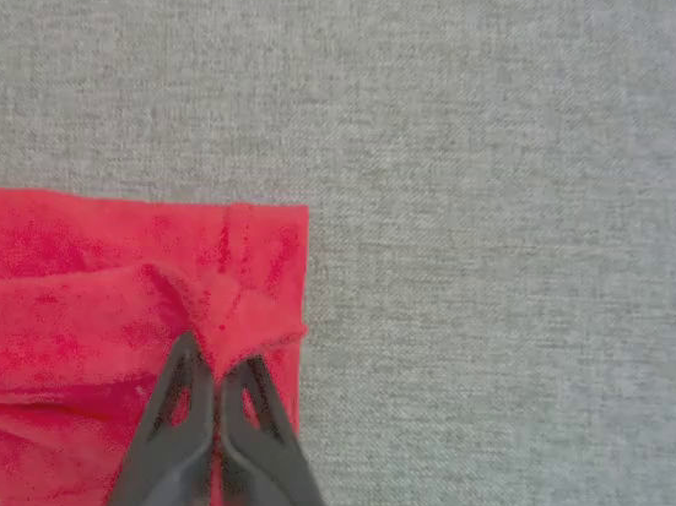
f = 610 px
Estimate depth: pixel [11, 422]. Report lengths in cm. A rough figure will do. about 11 cm
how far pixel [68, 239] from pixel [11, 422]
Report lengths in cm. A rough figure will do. about 4 cm
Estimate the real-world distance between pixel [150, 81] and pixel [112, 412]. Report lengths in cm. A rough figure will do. about 8 cm
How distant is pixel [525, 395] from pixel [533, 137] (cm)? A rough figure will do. about 6 cm
